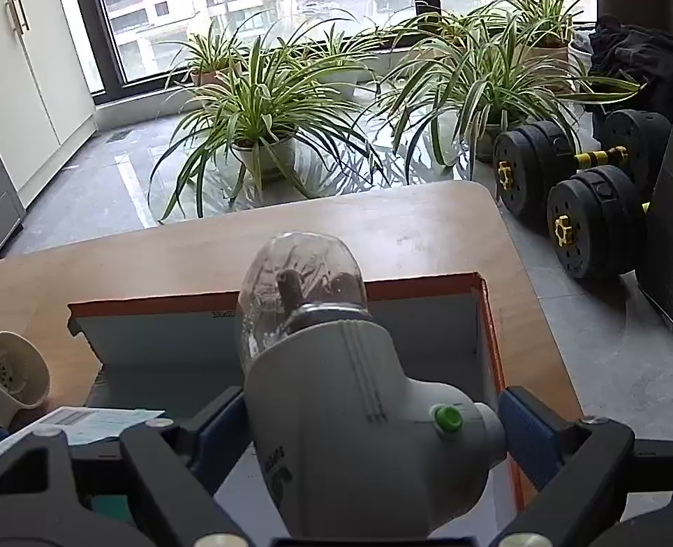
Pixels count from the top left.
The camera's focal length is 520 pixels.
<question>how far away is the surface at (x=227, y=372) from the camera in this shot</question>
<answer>approximately 10.7 in</answer>
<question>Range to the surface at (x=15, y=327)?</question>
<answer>approximately 13.5 in</answer>
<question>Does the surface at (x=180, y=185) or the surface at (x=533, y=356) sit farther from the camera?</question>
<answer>the surface at (x=180, y=185)</answer>
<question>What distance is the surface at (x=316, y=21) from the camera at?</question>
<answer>approximately 64.4 in</answer>
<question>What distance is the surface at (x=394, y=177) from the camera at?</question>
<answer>approximately 42.1 in</answer>
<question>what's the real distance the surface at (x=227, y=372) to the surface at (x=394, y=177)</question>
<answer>approximately 33.7 in</answer>
